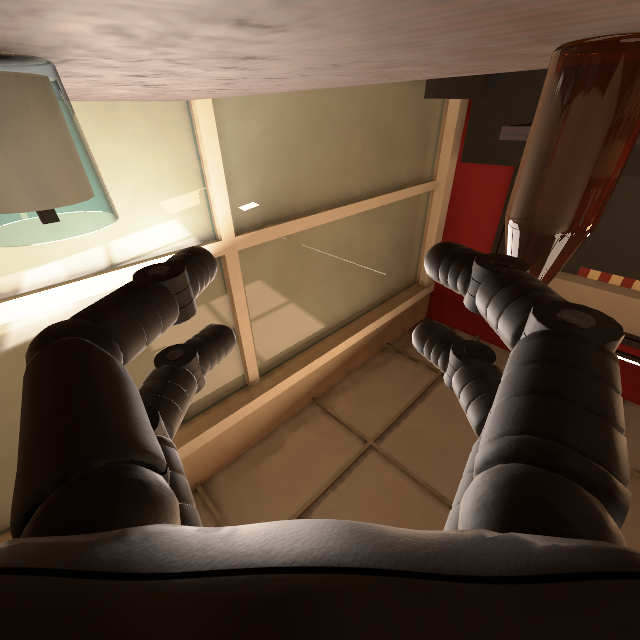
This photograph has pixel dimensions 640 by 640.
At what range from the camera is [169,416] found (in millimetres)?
104

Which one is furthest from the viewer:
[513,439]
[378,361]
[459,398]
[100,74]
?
[378,361]

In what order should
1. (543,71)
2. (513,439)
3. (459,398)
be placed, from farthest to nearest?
(543,71)
(459,398)
(513,439)

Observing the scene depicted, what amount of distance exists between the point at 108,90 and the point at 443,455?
2.871 metres

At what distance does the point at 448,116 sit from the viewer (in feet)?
9.001

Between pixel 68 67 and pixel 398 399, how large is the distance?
3155 mm

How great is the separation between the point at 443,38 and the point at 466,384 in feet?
0.566

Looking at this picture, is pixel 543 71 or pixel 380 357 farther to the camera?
pixel 380 357

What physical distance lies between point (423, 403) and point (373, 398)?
47.2 centimetres

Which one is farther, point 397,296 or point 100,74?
point 397,296

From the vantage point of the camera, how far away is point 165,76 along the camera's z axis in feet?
0.941

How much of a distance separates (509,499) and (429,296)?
170.46 inches

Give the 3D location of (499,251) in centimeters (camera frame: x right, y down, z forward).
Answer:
(182.5, -69.7, 322.8)

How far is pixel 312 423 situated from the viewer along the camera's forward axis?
2866 mm

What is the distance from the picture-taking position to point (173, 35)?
0.462ft

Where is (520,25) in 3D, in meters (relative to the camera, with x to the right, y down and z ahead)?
(0.088, -0.129, 0.139)

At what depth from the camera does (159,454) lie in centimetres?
5.3

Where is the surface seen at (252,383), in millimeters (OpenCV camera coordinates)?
(-492, 463, 2316)

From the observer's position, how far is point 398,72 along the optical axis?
0.301 meters

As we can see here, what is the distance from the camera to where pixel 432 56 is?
0.215 meters

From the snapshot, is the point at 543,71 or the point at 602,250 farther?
the point at 602,250

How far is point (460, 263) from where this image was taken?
0.108 meters

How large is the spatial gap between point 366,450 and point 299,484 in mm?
601
